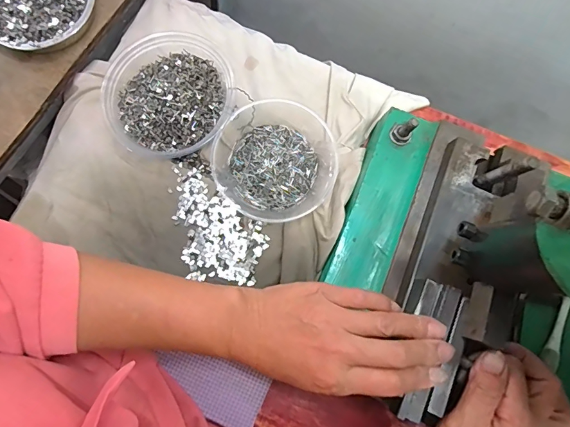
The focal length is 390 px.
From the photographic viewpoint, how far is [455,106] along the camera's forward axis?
0.655 metres

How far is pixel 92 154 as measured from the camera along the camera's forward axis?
1.306 feet

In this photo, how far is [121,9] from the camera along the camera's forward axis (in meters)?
0.400

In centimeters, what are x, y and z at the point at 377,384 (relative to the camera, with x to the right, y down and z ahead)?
(5.9, 11.0, 27.7)

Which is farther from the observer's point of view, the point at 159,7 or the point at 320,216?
the point at 159,7

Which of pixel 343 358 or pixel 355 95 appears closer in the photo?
pixel 343 358

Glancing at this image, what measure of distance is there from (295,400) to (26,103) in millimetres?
404

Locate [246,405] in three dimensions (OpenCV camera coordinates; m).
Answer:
(-0.039, 0.176, 0.383)

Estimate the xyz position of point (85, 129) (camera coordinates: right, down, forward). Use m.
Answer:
(-0.225, -0.095, 0.405)

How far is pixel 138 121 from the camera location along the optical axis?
372 mm

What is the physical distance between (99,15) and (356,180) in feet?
1.085

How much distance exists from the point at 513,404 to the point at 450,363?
4.3cm

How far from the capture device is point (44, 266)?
252 millimetres

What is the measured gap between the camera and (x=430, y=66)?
1.997ft

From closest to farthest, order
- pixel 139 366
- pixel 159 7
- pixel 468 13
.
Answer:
pixel 139 366 → pixel 159 7 → pixel 468 13

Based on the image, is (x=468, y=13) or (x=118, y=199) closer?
(x=118, y=199)

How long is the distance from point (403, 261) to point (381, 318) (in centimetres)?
8.4

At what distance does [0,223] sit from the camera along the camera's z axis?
24.9cm

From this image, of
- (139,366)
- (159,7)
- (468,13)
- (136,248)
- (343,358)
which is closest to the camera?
(343,358)

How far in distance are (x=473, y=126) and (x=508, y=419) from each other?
300 millimetres

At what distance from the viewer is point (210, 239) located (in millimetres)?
397

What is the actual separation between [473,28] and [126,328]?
54.0 centimetres

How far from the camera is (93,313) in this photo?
0.263 meters
